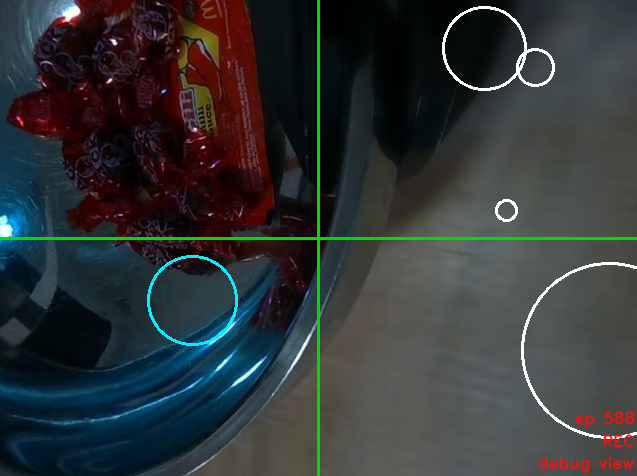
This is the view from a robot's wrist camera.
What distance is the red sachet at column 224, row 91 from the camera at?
about 0.13 m
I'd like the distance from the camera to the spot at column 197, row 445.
about 0.10 m
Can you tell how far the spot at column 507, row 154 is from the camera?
about 0.15 m
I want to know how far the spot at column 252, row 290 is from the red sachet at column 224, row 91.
about 0.06 m
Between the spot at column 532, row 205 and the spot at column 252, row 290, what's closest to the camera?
the spot at column 252, row 290
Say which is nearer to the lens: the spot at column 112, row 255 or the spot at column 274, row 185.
the spot at column 274, row 185
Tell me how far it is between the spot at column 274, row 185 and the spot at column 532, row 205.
about 0.09 m
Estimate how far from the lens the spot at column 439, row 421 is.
about 0.18 m
